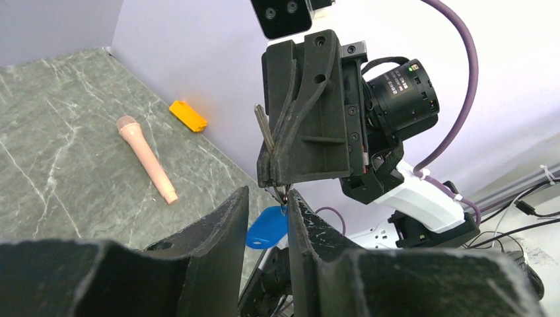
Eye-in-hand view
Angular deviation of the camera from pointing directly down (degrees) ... 55
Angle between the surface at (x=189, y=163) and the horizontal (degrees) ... 0
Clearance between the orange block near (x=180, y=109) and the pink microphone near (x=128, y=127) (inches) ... 6
